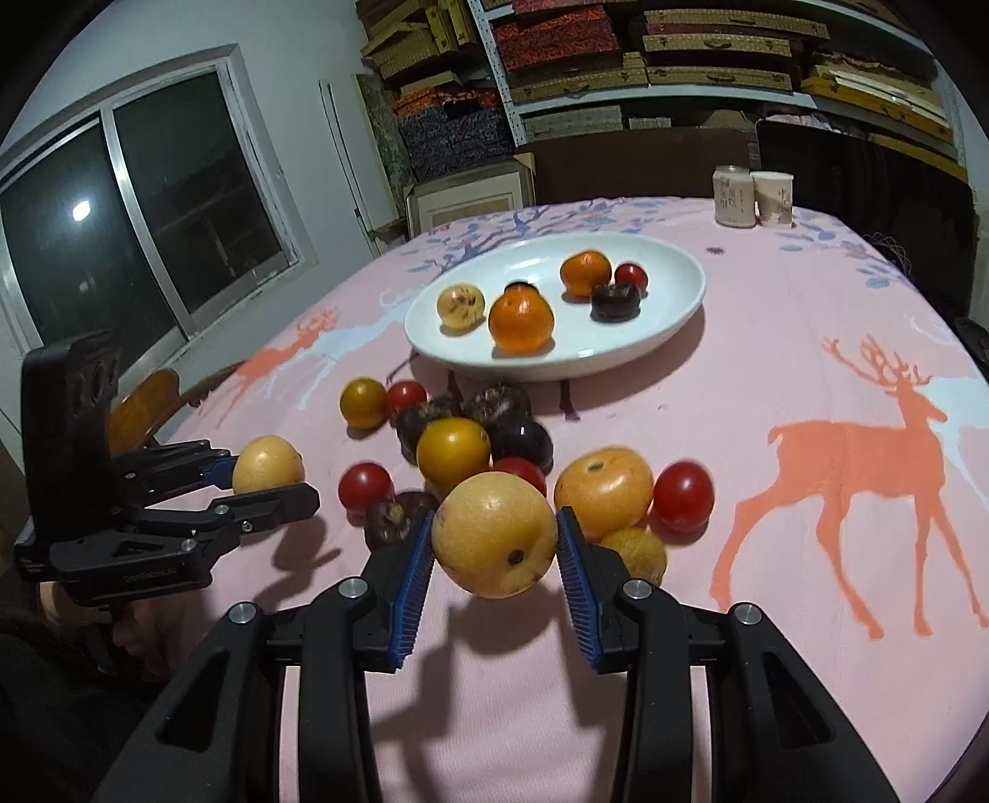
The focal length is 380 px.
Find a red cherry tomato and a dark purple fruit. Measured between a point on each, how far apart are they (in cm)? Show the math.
Red cherry tomato: pixel (685, 489), depth ≈ 14.0 cm
Dark purple fruit: pixel (517, 436), depth ≈ 19.2 cm
Gap across the image ≈ 7.0 cm
Depth gap = 19.2 - 14.0 = 5.2 cm
Straight-line distance = √(gap across the image² + depth gap²) = √(7.0² + 5.2²) = 8.7 cm
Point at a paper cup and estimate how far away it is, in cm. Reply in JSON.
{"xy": [774, 188], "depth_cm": 35.8}
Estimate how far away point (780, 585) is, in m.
0.114
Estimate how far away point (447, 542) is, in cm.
10.8
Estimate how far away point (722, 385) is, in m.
0.209
